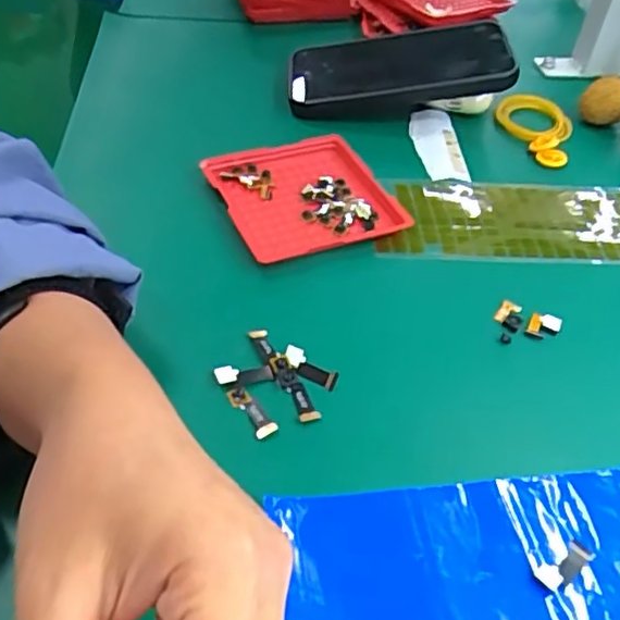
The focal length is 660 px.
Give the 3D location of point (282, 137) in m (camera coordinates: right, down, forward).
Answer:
(-0.019, -0.121, 0.455)

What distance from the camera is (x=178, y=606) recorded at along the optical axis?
5.99 inches

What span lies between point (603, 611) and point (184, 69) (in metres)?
0.45

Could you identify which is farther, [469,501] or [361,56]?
[361,56]

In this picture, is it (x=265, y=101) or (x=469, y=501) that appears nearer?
(x=469, y=501)

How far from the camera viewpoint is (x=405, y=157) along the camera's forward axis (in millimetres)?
458

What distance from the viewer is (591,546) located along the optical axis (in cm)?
27.6

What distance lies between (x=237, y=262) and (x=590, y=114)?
0.986 feet

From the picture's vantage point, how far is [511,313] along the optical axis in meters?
0.35

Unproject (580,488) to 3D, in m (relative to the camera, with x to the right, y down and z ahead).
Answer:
(0.116, 0.077, 0.293)

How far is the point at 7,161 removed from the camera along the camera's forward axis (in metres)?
0.28

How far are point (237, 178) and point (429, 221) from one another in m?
0.12

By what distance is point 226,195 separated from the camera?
39.9cm

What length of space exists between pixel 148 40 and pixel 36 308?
365 mm

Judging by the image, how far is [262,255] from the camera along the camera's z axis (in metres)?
0.37

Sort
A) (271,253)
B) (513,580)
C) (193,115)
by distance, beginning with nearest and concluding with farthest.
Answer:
(513,580)
(271,253)
(193,115)

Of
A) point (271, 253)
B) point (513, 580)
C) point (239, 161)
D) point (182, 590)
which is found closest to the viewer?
point (182, 590)

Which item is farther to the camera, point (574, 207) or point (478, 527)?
point (574, 207)

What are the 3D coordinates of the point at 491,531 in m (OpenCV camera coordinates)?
(0.073, 0.089, 0.275)

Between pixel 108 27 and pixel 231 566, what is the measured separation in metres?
0.49

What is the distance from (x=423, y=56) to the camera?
1.557ft

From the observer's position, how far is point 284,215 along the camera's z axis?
0.40 meters

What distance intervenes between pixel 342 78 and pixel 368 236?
14.1cm
